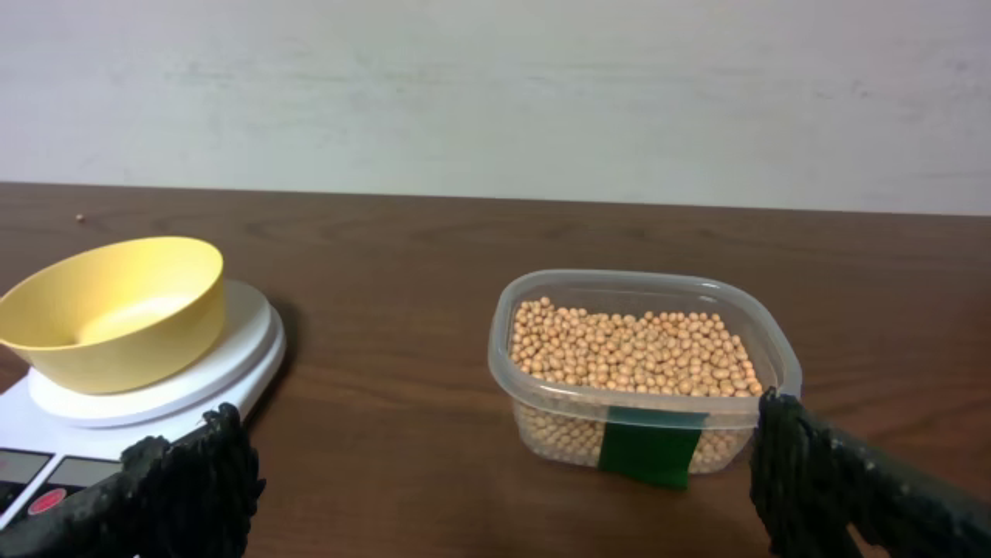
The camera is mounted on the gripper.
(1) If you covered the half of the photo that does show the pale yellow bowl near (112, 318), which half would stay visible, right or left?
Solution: right
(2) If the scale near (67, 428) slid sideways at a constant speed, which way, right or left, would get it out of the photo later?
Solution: right
